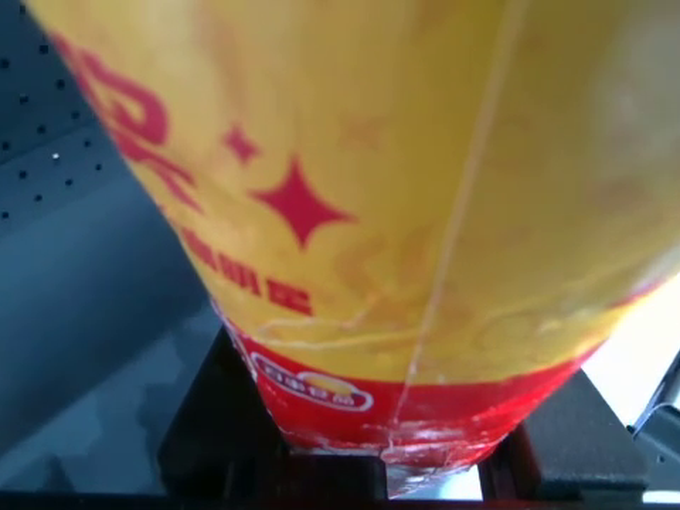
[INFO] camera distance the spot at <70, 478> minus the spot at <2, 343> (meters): -0.037
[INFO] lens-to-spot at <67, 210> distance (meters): 0.349
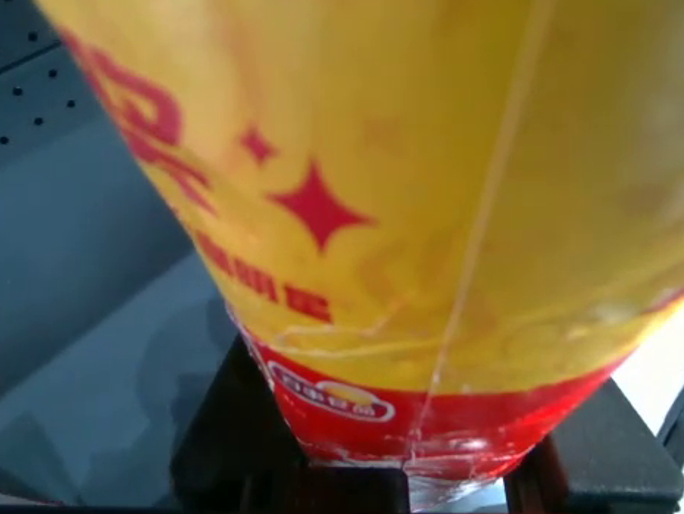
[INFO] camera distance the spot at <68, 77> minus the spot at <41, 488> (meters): 0.118
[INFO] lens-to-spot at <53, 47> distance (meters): 0.313
